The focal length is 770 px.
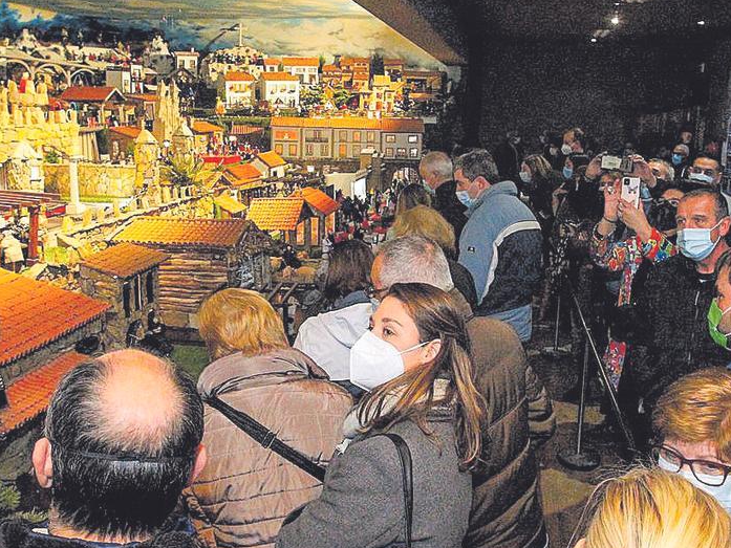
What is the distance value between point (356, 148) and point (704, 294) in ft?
48.6

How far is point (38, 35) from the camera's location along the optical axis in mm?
20915

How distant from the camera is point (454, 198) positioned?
629 cm

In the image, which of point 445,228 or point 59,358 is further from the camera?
point 59,358

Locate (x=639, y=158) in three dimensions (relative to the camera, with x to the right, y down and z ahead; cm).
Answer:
(207, -87, 571)

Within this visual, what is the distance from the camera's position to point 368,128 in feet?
57.8

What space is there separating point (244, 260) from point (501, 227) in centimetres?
621

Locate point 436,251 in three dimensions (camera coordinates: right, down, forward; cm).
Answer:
(27, -8, 286)

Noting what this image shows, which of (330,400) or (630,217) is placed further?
(630,217)

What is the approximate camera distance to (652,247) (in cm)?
417

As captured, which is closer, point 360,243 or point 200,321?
point 200,321

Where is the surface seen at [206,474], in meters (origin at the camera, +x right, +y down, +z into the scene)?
(-0.44, 0.55, 2.16)

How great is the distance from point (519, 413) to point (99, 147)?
20263 mm

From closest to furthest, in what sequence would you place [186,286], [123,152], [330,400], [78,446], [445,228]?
[78,446], [330,400], [445,228], [186,286], [123,152]

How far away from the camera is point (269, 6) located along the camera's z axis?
2063 cm

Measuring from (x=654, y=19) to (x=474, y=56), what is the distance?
431 centimetres

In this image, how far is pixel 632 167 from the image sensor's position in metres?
5.65

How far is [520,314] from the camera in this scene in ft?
15.8

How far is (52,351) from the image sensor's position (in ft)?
23.7

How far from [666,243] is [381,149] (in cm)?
1314

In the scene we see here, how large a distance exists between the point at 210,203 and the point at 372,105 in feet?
17.2

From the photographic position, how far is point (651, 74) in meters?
15.4

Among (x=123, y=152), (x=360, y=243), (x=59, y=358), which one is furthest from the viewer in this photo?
(x=123, y=152)
